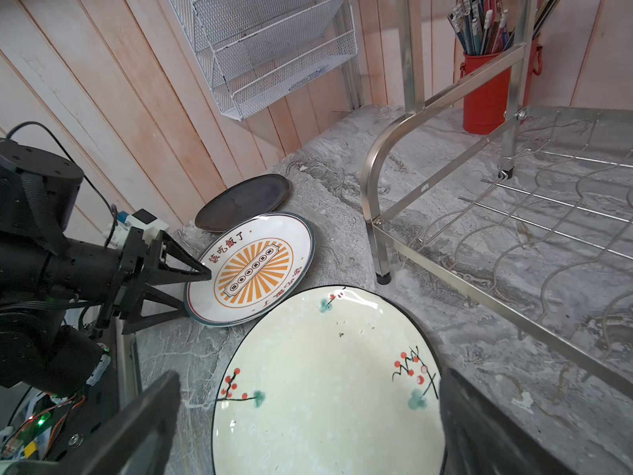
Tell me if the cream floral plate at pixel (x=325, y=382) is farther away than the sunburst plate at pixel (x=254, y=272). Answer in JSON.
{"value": false}

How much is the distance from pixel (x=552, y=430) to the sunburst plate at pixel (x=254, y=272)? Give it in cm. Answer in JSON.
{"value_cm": 32.9}

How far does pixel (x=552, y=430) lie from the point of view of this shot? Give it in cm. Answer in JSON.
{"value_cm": 18.6}

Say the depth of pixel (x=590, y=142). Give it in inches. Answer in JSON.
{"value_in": 14.5}

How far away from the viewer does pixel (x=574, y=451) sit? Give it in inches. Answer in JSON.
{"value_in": 6.9}

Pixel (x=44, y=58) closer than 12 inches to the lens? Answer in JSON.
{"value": false}

